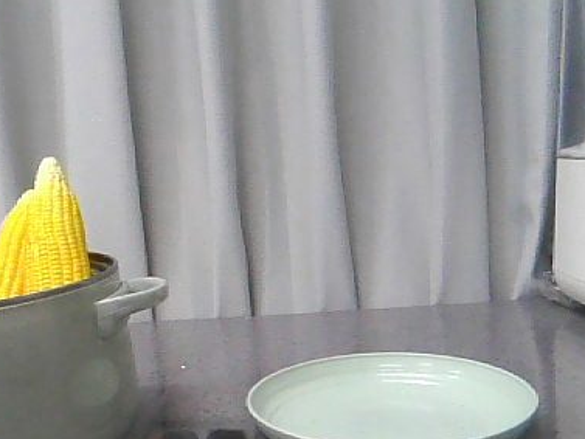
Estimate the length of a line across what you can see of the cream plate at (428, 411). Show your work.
Real size ≈ 18.7 cm
Edge pixels: (250, 411), (534, 411)
Apparent size = 534 - 250 = 284 px
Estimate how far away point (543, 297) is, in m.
0.886
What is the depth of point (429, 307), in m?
0.905
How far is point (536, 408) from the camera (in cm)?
49.3
